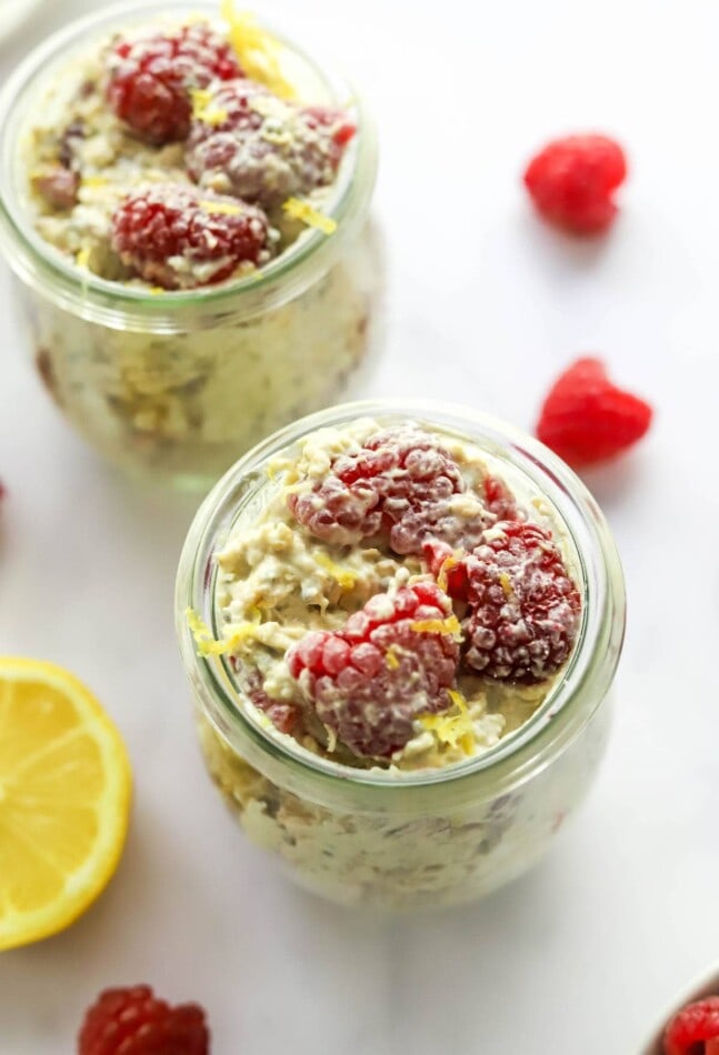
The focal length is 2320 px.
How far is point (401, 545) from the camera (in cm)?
40.9
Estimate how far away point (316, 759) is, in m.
0.40
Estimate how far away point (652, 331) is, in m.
0.52
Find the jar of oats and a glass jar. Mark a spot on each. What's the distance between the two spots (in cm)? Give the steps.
Jar of oats: pixel (399, 650), depth ~ 39.2 cm
Glass jar: pixel (417, 804), depth ~ 39.6 cm
Offset in the image plane ~ 2.7 cm
Depth offset = 39.6 - 39.2 = 0.4 cm
Straight-line distance = sqrt(offset in the image plane**2 + depth offset**2) = sqrt(2.7**2 + 0.4**2) = 2.7 cm
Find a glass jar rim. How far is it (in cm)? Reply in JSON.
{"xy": [559, 699], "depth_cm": 40.2}
